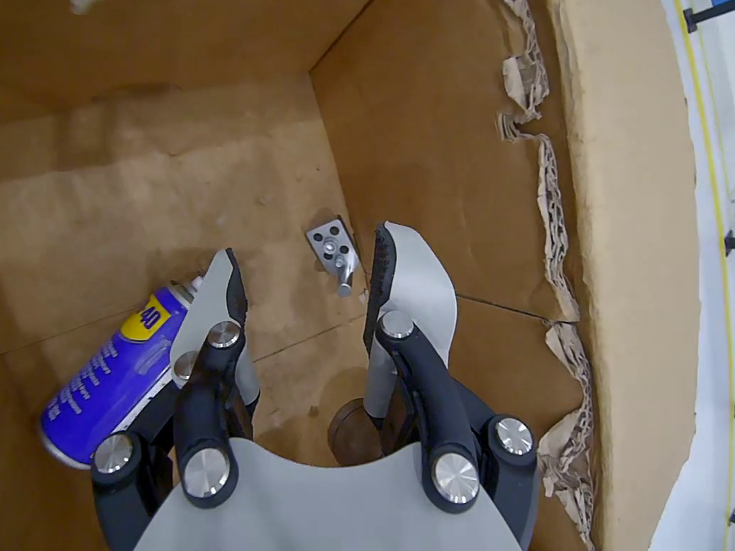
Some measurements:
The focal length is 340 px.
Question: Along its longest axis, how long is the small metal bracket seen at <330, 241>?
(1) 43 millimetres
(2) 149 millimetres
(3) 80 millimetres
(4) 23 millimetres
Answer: 1

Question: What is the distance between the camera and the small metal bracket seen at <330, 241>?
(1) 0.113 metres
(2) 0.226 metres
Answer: 2

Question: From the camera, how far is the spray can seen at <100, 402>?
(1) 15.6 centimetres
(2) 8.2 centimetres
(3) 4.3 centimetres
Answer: 1

